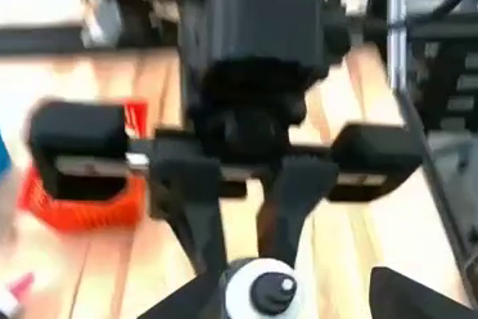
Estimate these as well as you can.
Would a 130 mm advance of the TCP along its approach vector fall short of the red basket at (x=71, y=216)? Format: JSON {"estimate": true}
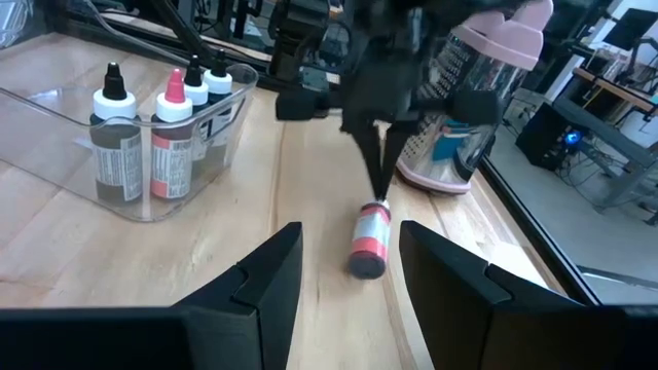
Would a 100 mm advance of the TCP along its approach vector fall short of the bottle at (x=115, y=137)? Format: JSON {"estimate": true}
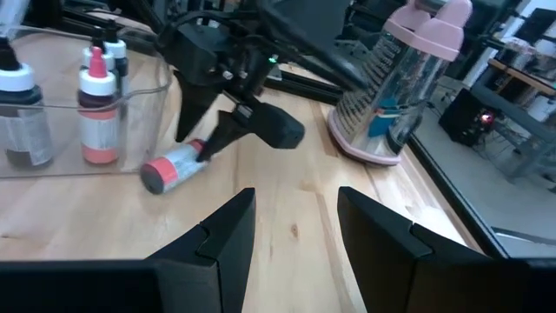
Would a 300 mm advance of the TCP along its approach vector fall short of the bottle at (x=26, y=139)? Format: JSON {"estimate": false}
